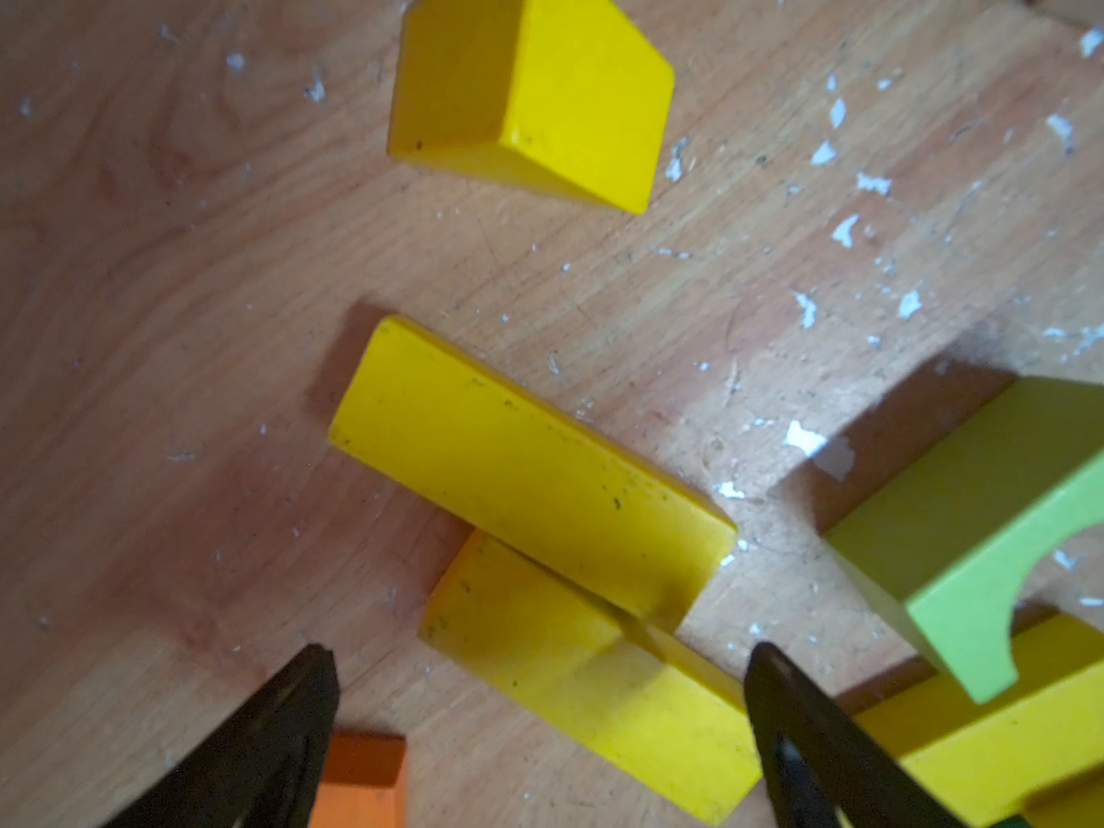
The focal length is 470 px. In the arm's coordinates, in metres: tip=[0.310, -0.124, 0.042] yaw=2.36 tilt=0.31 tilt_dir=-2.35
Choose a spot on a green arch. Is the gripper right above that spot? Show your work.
Green arch: at (1016, 518)
Spot straight below the gripper: (537, 619)
Offset right in the picture ≈ 0.091 m
Offset up in the picture ≈ 0.031 m
Picture right, in the arm's axes = (cos(yaw), sin(yaw)) = (cos(2.36), sin(2.36)) = (-0.710, 0.704)
Picture up, in the arm's axes = (-sin(yaw), cos(yaw)) = (-0.704, -0.710)
Move = offset right * picture right + offset up * picture up = 0.091 * (-0.710, 0.704) + 0.031 * (-0.704, -0.710) = (-0.086, 0.042) m
Goal = tip + move = (0.310, -0.124) + (-0.086, 0.042) = (0.224, -0.082) m
Length of the move = sqrt((-0.086)^2 + 0.042^2) = 0.096 m
Lined up (within 0.02 m)? 0.096 >= 0.02, so no
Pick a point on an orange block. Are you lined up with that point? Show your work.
Orange block: at (361, 778)
Spot straight below the gripper: (537, 619)
Offset right in the picture ≈ -0.045 m
Offset up in the picture ≈ -0.042 m
Picture right, in the arm's axes = (cos(yaw), sin(yaw)) = (cos(2.36), sin(2.36)) = (-0.710, 0.704)
Picture up, in the arm's axes = (-sin(yaw), cos(yaw)) = (-0.704, -0.710)
Move = offset right * picture right + offset up * picture up = -0.045 * (-0.710, 0.704) + (-0.042) * (-0.704, -0.710) = (0.062, -0.002) m
Goal = tip + move = (0.310, -0.124) + (0.062, -0.002) = (0.372, -0.126) m
Length of the move = sqrt(0.062^2 + (-0.002)^2) = 0.062 m
Lined up (within 0.02 m)? 0.062 >= 0.02, so no
